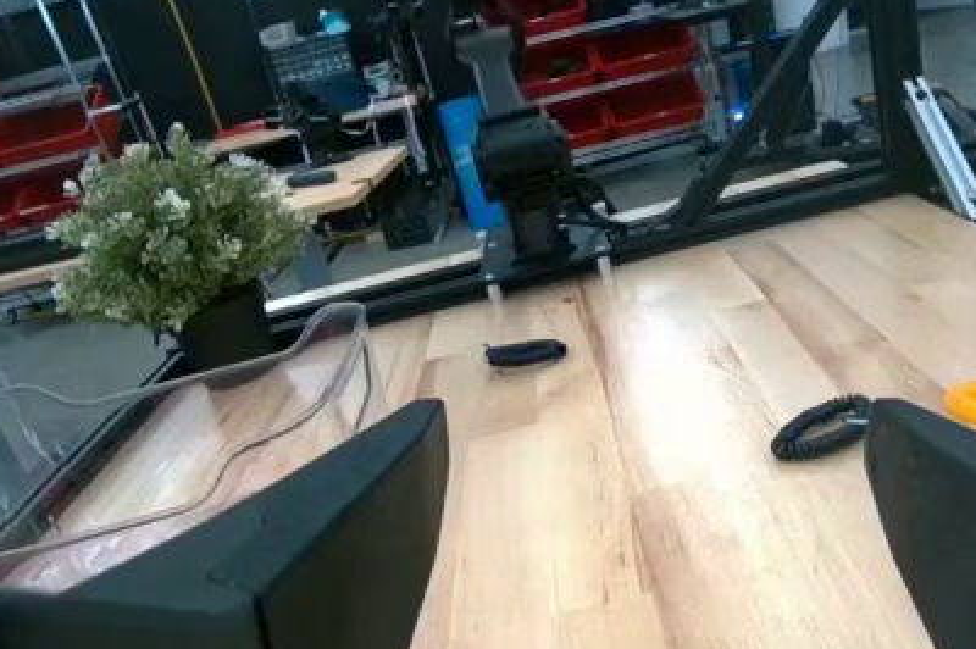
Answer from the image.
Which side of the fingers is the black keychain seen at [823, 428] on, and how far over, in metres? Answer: 0.11 m right or so.
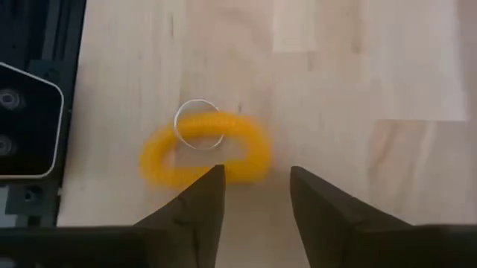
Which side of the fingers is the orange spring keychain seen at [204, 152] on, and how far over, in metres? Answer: 0.03 m left or so.
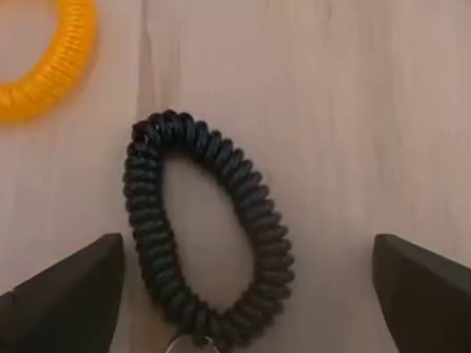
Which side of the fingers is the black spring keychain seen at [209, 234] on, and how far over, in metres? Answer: 0.01 m left or so.
